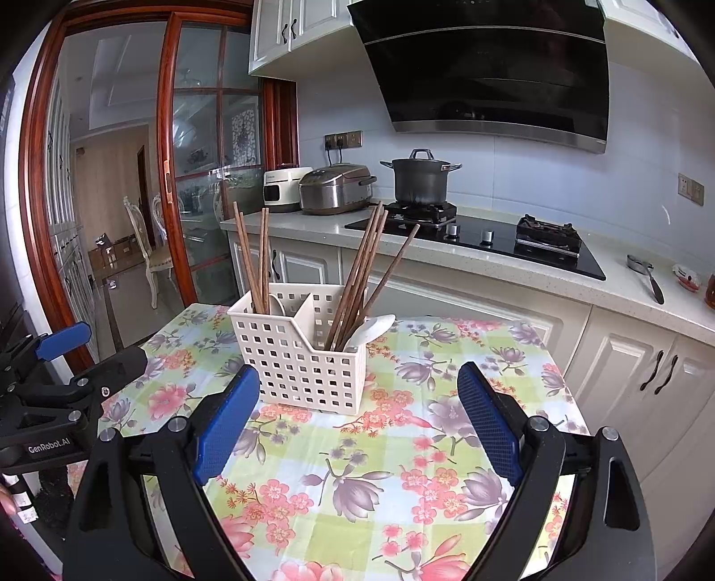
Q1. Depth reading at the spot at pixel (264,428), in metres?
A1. Somewhere near 0.31 metres.

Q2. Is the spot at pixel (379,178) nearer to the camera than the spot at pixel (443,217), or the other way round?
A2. It's the spot at pixel (443,217).

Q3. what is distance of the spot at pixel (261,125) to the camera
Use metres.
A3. The camera is 1.41 metres from the spot at pixel (261,125).

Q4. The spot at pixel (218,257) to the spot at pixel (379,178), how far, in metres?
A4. Estimated: 1.02 metres.

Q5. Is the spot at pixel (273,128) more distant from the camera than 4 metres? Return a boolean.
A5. False

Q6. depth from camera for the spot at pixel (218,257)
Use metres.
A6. Maybe 1.48 metres.

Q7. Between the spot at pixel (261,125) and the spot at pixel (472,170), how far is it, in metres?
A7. Roughly 1.28 metres.

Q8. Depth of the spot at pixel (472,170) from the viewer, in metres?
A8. Somewhere near 1.03 metres.

